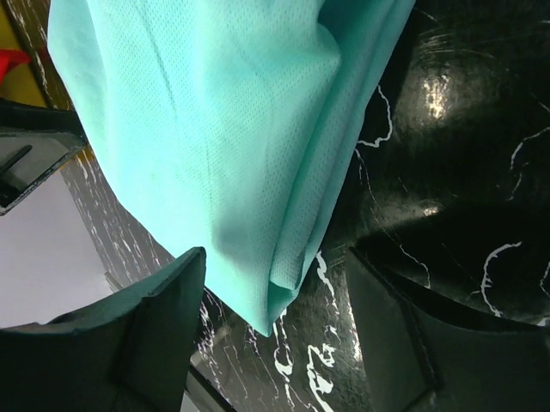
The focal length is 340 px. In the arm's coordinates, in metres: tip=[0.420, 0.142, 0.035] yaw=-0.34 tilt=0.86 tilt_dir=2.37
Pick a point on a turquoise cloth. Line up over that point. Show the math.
Turquoise cloth: at (220, 107)
Where the gripper would land: (274, 253)
Error right in the picture ≈ -0.023 m
Error up in the picture ≈ 0.061 m
Picture right, in the arm's axes = (cos(yaw), sin(yaw)) = (cos(-0.34), sin(-0.34)) = (0.943, -0.333)
Picture up, in the arm's axes = (-sin(yaw), cos(yaw)) = (0.333, 0.943)
Move = error right · picture right + error up · picture up = -0.023 · (0.943, -0.333) + 0.061 · (0.333, 0.943) = (-0.001, 0.065) m
Goal = tip + move = (0.420, 0.142) + (-0.001, 0.065) = (0.419, 0.207) m
Distance to move = √((-0.001)² + 0.065²) = 0.065 m
Already lined up (within 0.02 m)? 0.065 ≥ 0.02, so no
